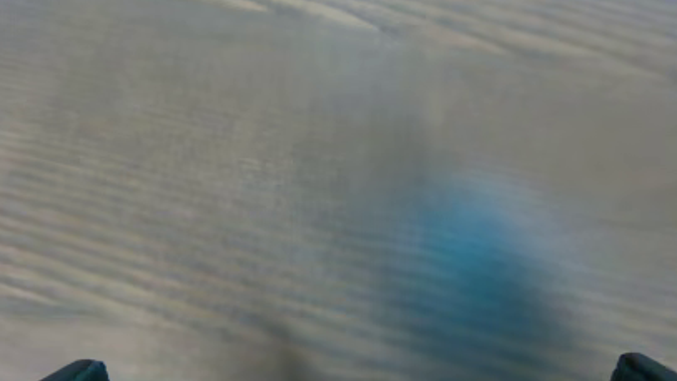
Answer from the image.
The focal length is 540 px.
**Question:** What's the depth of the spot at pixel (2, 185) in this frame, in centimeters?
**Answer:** I'd estimate 23.4cm.

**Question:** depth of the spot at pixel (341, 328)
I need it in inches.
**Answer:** Somewhere near 8.1in.

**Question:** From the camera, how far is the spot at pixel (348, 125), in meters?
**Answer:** Around 0.259m.

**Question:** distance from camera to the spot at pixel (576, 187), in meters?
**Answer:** Roughly 0.245m from the viewpoint.

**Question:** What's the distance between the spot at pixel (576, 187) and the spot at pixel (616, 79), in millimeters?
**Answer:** They're about 79mm apart.

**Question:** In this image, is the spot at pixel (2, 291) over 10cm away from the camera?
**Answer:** Yes

